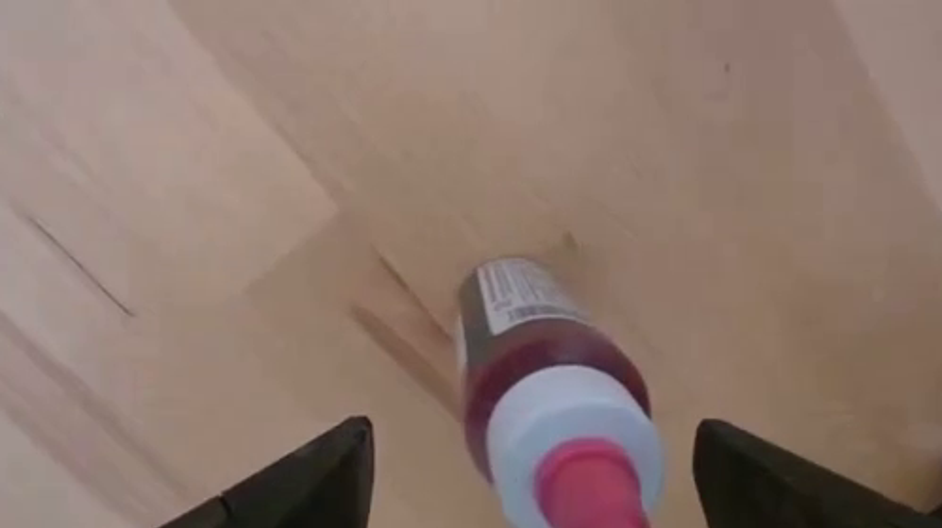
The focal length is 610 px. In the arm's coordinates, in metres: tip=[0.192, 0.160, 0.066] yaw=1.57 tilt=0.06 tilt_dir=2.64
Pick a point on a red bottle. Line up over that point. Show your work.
Red bottle: at (546, 425)
Spot straight below the gripper: (551, 444)
Gap right in the image ≈ -0.004 m
Gap up in the image ≈ 0.015 m
Image right, in the arm's axes = (cos(yaw), sin(yaw)) = (cos(1.57), sin(1.57)) = (0.001, 1.000)
Image up, in the arm's axes = (-sin(yaw), cos(yaw)) = (-1.000, 0.001)
Move = gap right · image right + gap up · image up = -0.004 · (0.001, 1.000) + 0.015 · (-1.000, 0.001) = (-0.015, -0.004) m
Goal = tip + move = (0.192, 0.160) + (-0.015, -0.004) = (0.177, 0.156) m
Distance to move = √((-0.015)² + (-0.004)²) = 0.016 m
Lined up before the move (within 0.02 m)? 0.016 < 0.02, so yes
